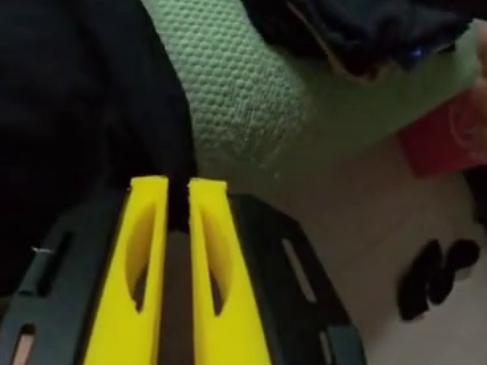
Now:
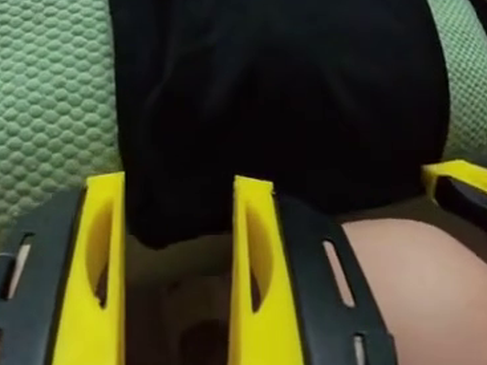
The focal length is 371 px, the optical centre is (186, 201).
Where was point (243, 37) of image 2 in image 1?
out of view
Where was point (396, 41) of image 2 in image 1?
[36, 85]
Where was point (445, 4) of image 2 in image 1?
out of view
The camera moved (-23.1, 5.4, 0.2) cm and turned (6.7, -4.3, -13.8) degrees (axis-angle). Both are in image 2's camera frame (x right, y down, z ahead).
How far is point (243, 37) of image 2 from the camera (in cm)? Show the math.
Match in image 1: out of view, so can't triangulate
Depth: about 21.6 cm
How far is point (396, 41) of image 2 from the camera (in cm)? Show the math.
Match in image 1: (36, 85)
Lens distortion: too large to triangulate
Depth: about 24.9 cm
